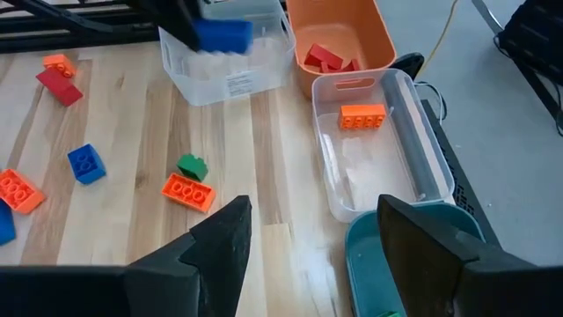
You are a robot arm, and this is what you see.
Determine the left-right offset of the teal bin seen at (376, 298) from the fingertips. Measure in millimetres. Should be 99 millimetres to the right.
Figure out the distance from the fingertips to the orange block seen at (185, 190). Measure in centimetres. roughly 31.4 centimetres
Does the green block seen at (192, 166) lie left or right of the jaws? Confirmed: left.
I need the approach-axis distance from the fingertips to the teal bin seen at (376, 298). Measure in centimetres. Approximately 16.6 centimetres.
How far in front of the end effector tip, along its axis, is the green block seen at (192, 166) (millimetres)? 268 millimetres along the approach axis.
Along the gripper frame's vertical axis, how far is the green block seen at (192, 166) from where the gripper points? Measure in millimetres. In the end effector's frame, the vertical correction needed to align with the green block seen at (192, 166) is 91 millimetres down.
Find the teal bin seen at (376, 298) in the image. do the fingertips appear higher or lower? The fingertips are higher in the image.
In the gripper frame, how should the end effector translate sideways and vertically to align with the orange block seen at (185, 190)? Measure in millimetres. The gripper should go 146 millimetres to the left and 119 millimetres down.
